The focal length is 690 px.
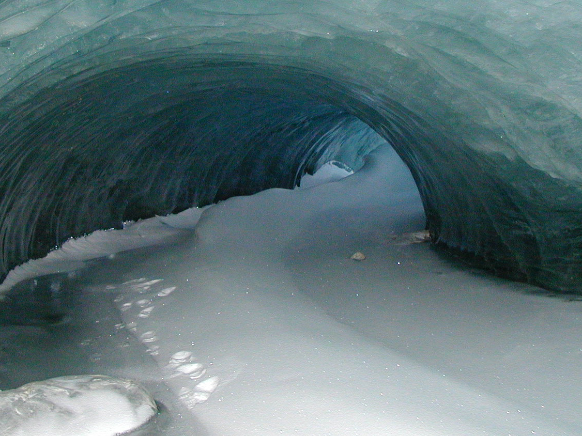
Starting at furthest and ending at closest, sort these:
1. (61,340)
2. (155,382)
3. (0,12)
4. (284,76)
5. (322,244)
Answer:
(322,244) > (284,76) > (61,340) > (155,382) > (0,12)

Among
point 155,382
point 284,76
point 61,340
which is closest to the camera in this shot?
point 155,382

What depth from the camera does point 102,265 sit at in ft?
32.4

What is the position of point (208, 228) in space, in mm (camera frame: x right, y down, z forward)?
(-1347, 170, 11101)

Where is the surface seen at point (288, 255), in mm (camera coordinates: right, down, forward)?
(-44, 532, 9857)

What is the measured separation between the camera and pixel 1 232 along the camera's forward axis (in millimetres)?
8543

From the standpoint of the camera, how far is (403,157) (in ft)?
37.0

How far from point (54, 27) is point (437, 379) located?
371 cm

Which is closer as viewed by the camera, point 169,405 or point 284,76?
point 169,405

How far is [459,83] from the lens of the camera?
19.3 feet

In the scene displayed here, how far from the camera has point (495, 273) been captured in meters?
8.10

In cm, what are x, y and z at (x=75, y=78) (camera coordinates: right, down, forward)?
(-208, -134, 647)

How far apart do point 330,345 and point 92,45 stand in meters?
3.15

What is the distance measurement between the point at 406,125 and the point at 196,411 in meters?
5.03

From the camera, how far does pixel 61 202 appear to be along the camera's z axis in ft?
32.6

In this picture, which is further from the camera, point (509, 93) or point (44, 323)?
point (44, 323)

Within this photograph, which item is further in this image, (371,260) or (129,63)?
(371,260)

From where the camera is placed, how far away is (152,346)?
6117 mm

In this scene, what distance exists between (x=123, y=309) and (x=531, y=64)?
4751 mm

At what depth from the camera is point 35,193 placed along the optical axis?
9115mm

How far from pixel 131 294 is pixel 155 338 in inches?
71.8

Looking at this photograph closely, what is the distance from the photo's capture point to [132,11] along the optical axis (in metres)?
5.08

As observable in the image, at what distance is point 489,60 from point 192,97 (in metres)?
5.79
